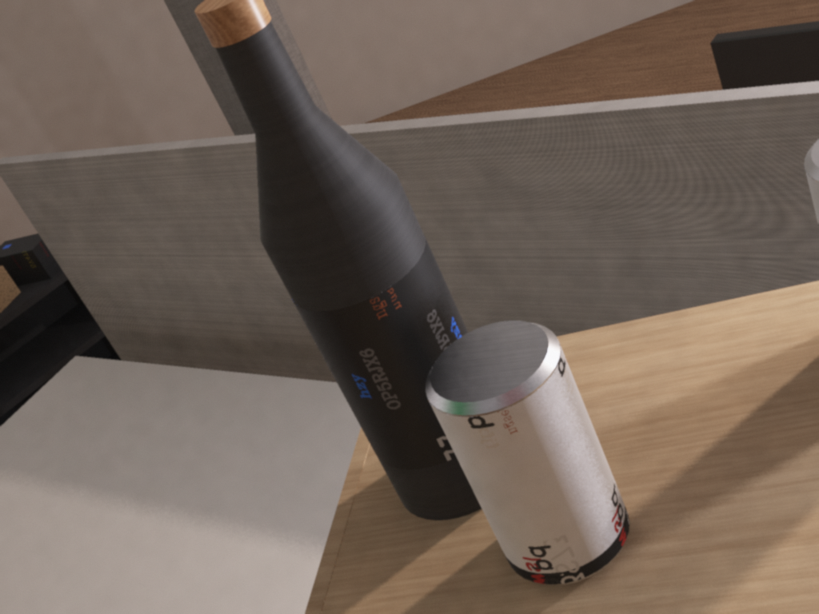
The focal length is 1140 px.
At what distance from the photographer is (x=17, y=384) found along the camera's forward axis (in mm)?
2140

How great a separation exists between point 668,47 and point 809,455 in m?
3.265

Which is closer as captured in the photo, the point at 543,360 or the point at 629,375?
the point at 543,360

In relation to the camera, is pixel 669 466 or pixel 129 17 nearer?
pixel 669 466

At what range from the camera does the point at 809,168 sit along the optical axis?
0.555 meters

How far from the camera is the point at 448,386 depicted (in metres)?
0.519

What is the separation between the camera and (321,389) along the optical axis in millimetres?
1449

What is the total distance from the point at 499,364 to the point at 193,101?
375.4cm

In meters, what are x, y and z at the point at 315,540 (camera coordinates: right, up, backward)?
(-0.100, -0.249, -1.214)

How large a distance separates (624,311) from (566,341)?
488 millimetres

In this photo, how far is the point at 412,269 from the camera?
56.2 centimetres

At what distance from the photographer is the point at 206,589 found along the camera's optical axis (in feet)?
3.992

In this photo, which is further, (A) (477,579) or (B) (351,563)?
(B) (351,563)

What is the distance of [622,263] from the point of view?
115.3 cm

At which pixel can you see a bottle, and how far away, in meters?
(348, 261), 0.543 meters

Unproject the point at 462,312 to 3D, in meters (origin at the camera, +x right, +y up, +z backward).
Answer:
(0.063, -0.006, -1.338)

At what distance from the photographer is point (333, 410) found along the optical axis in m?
1.400

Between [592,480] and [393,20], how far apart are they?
3559 millimetres
